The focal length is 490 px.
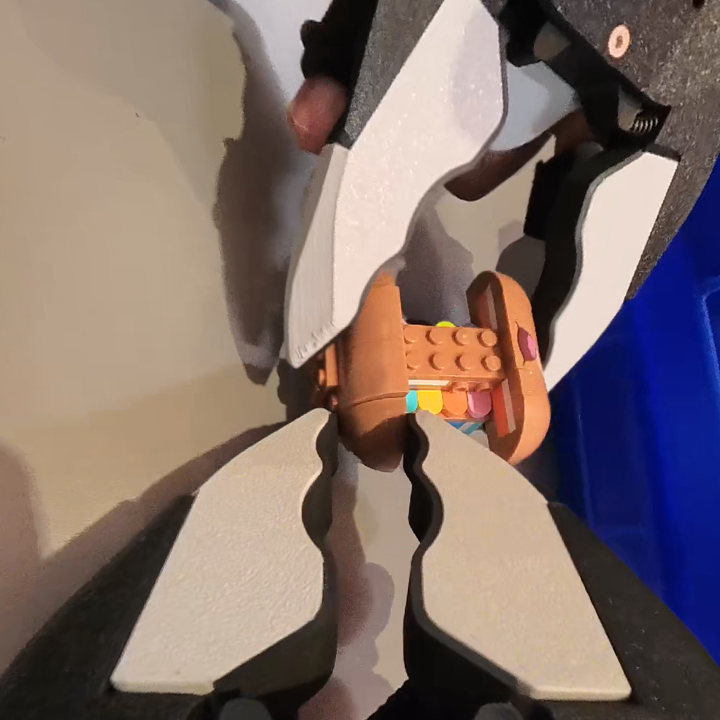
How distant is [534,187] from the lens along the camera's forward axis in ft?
0.59

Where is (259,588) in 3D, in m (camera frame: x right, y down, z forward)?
(-0.016, 0.036, 0.071)

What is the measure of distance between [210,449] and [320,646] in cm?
9.1

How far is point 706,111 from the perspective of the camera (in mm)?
148

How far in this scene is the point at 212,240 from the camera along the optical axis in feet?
0.58

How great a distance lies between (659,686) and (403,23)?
12.9 centimetres

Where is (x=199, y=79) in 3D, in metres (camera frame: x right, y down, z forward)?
(-0.058, -0.098, 0.204)

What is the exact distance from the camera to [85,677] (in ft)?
0.19

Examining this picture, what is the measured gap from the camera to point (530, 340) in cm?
14.8

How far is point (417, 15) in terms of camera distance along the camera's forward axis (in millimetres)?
118

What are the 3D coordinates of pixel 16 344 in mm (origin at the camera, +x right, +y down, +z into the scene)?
(-89, -2, 133)

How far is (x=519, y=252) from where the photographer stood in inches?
7.71

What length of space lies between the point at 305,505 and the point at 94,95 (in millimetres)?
157

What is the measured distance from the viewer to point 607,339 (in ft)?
0.66

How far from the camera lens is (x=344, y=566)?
150 mm
